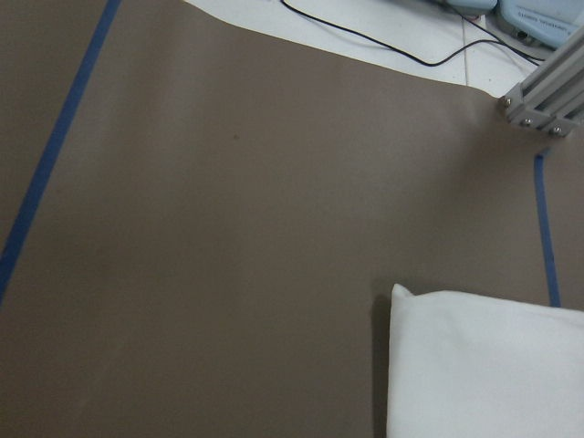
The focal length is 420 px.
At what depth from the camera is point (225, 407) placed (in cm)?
25.6

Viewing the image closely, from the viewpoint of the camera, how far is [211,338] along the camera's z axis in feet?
0.881

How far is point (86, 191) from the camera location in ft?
0.938

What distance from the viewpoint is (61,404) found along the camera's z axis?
0.777 feet

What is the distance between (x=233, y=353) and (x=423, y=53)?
0.491m

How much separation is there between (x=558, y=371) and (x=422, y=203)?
16.0cm

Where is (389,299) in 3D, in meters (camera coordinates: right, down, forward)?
(0.070, 0.057, 0.308)

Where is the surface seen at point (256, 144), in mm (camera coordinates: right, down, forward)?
(-28, -60, 331)

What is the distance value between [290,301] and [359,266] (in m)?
0.059

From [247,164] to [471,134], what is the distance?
0.212 m

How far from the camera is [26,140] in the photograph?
0.290m

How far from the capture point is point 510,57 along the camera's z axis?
617mm

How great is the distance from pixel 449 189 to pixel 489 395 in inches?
6.36

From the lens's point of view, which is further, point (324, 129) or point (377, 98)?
point (377, 98)

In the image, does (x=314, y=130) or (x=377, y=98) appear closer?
(x=314, y=130)

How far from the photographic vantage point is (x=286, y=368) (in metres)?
0.272

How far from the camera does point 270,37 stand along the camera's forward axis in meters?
0.379

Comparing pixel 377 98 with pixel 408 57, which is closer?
pixel 377 98

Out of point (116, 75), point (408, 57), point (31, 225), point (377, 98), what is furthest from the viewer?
point (408, 57)

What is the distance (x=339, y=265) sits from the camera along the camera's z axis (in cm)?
30.9

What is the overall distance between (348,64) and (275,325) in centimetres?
24.6

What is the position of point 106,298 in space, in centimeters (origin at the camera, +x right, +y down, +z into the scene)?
(-11.5, 4.8, 26.3)

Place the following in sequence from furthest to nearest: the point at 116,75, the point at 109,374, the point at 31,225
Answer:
the point at 116,75 > the point at 31,225 > the point at 109,374
